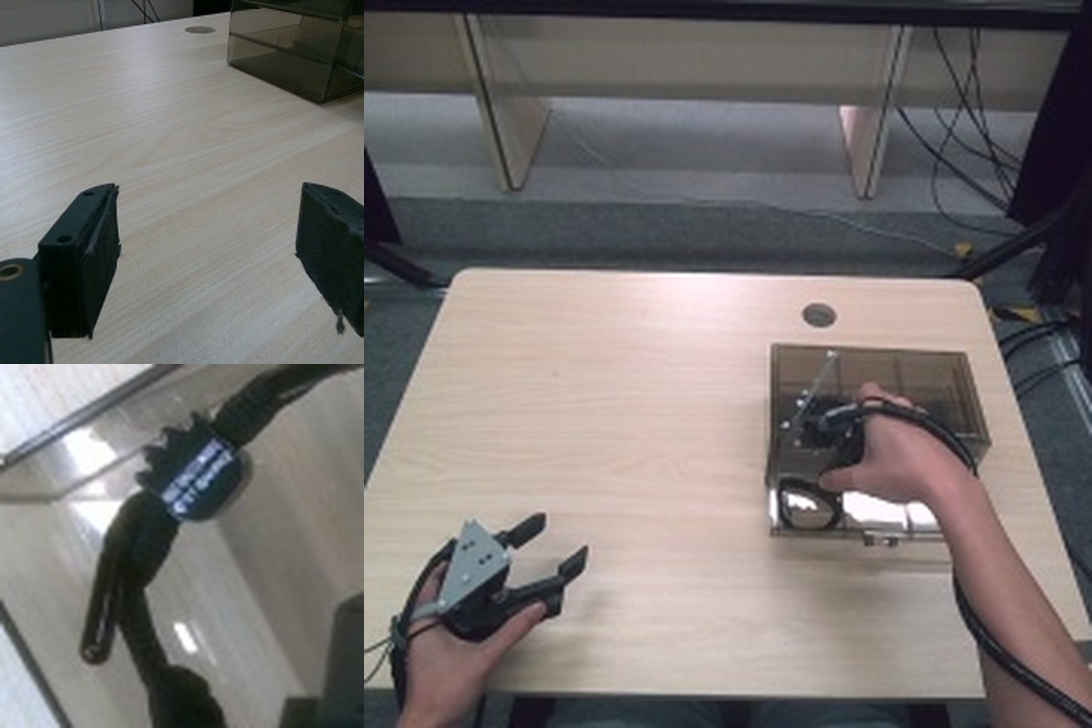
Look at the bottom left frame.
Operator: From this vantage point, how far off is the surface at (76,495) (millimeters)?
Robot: 168 millimeters or so.
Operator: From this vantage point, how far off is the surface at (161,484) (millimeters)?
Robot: 98 millimeters or so.
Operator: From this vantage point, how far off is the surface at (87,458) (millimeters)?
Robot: 167 millimeters or so.
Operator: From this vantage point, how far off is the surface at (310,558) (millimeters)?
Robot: 156 millimeters or so.
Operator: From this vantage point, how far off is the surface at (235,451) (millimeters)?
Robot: 100 millimeters or so.
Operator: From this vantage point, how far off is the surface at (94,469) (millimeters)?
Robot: 167 millimeters or so.
